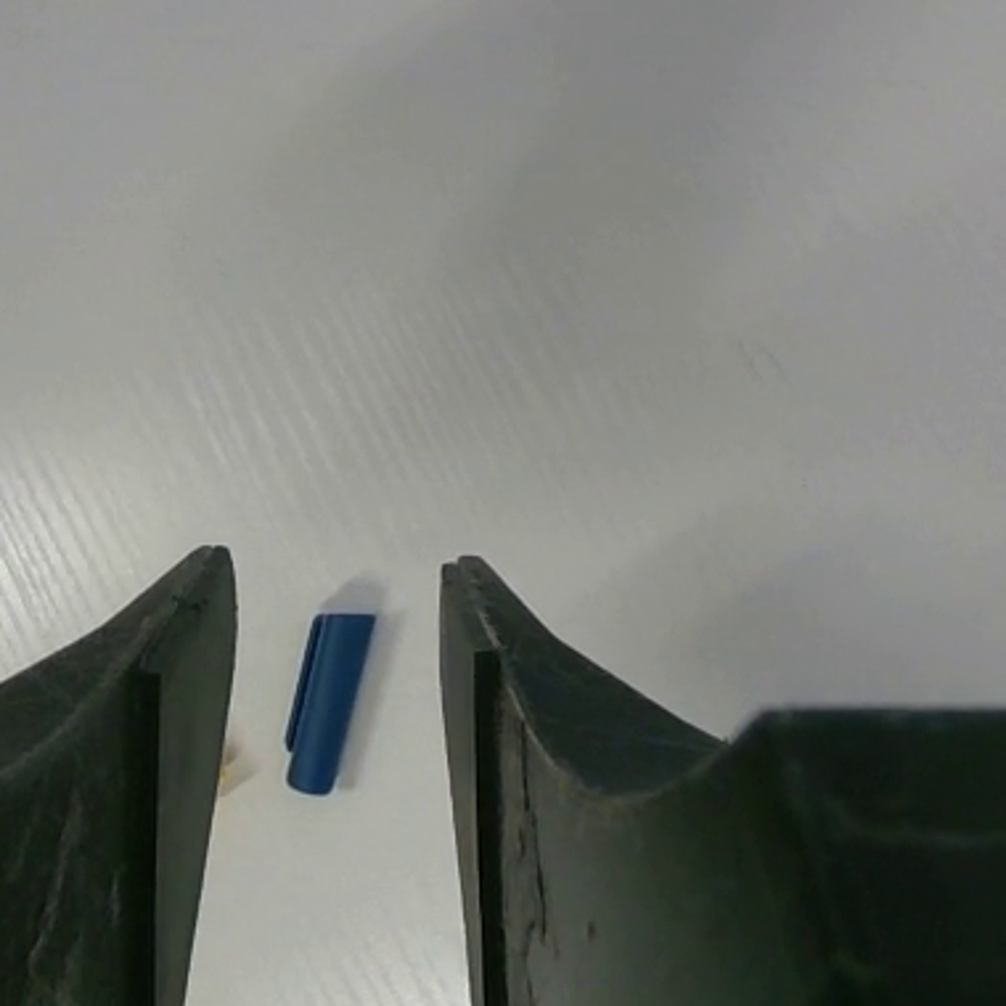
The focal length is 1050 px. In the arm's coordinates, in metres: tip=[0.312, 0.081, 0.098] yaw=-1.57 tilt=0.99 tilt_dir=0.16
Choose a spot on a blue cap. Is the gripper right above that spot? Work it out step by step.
Blue cap: pixel (332, 671)
Spot straight below the gripper: (454, 559)
Offset right in the image ≈ -0.026 m
Offset up in the image ≈ -0.025 m
Image right, in the arm's axes = (cos(yaw), sin(yaw)) = (cos(-1.57), sin(-1.57)) = (0.001, -1.000)
Image up, in the arm's axes = (-sin(yaw), cos(yaw)) = (1.000, 0.001)
Move = offset right × image right + offset up × image up = -0.026 × (0.001, -1.000) + (-0.025) × (1.000, 0.001) = (-0.025, 0.026) m
Goal = tip + move = (0.312, 0.081) + (-0.025, 0.026) = (0.287, 0.107) m
Length of the move = √((-0.025)² + 0.026²) = 0.036 m
Lined up (within 0.02 m)? 0.036 ≥ 0.02, so no
